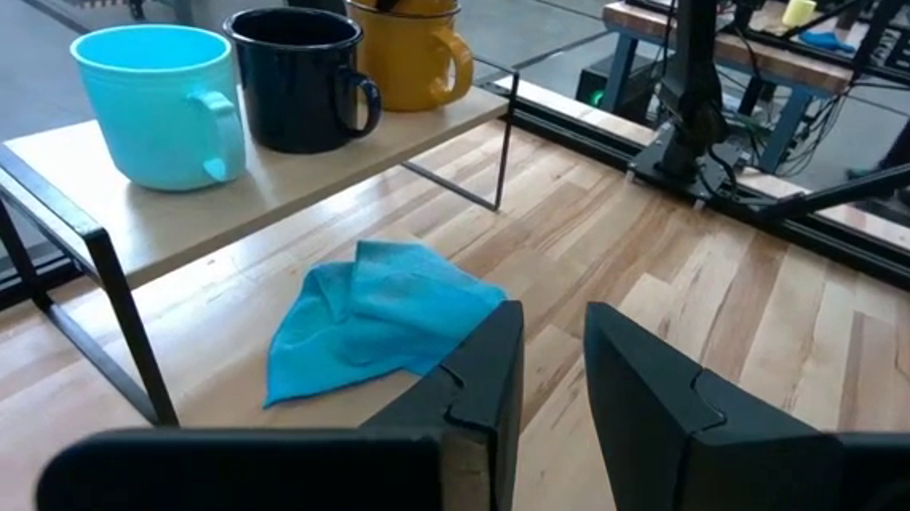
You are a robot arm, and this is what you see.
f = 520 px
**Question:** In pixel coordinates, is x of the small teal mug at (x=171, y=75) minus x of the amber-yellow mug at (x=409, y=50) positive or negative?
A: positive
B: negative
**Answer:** B

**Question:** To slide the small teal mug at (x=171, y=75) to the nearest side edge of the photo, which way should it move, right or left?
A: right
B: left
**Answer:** B

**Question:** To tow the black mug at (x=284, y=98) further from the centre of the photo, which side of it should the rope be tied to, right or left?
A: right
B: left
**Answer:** B

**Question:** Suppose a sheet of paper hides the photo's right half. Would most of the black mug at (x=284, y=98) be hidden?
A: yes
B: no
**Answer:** B

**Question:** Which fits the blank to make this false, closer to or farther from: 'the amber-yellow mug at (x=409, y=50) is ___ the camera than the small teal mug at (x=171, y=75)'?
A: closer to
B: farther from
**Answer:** A

